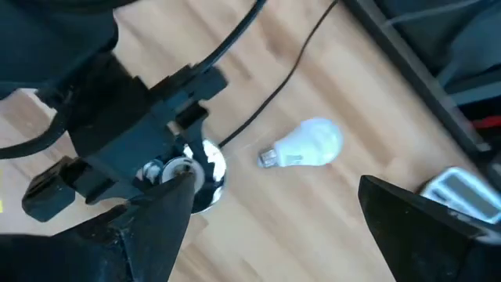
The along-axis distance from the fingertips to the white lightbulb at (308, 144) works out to 19 cm.
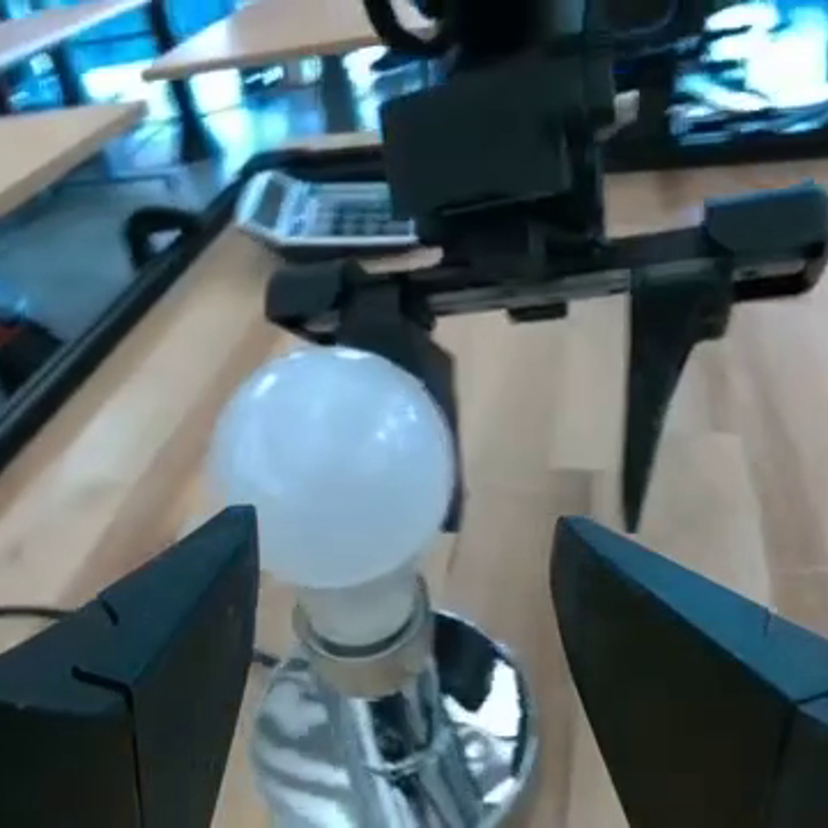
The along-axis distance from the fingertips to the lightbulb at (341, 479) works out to 4 cm.
